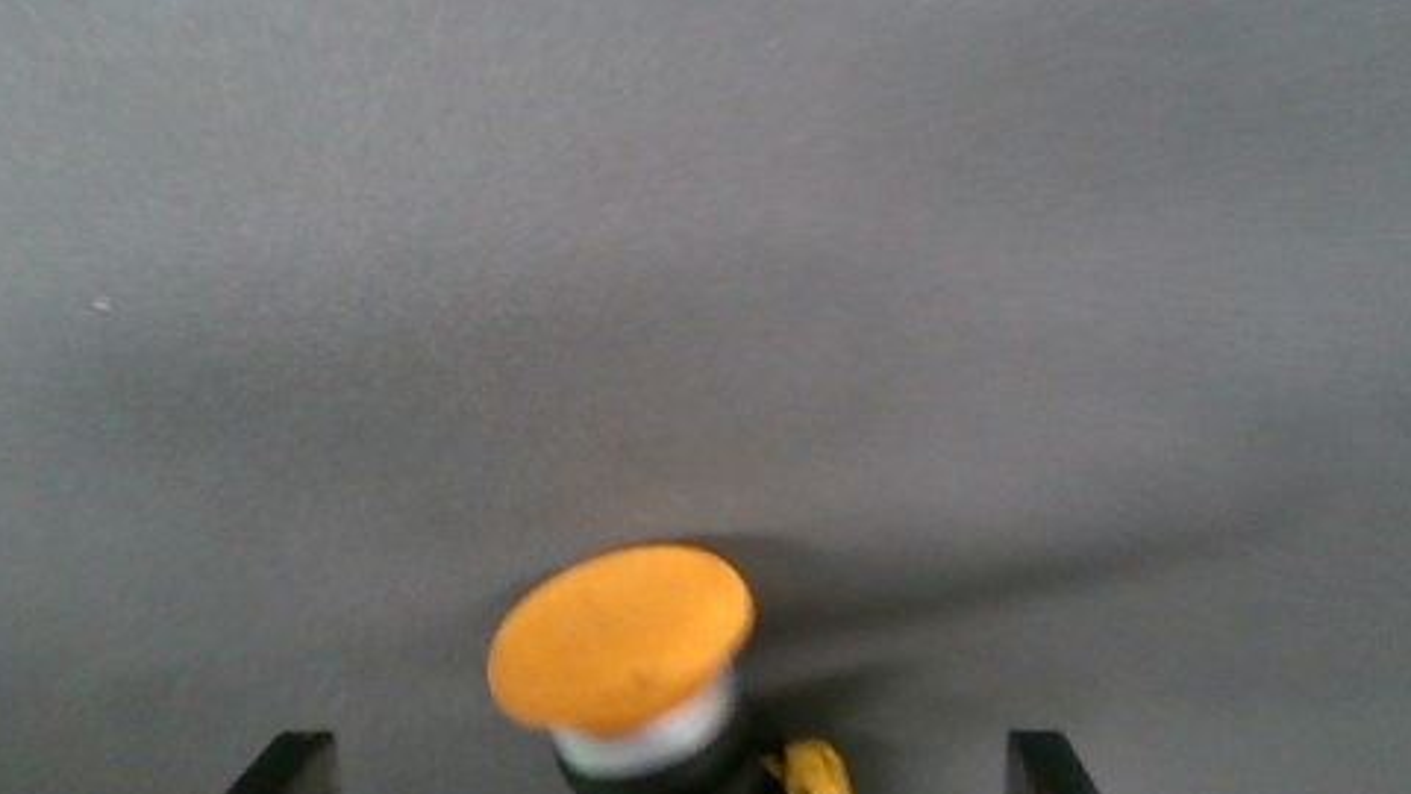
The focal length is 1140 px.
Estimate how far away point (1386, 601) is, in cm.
17.8
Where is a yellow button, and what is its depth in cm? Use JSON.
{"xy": [636, 630], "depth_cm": 16.8}
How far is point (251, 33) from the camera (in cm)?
16.3
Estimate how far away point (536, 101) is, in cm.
16.3
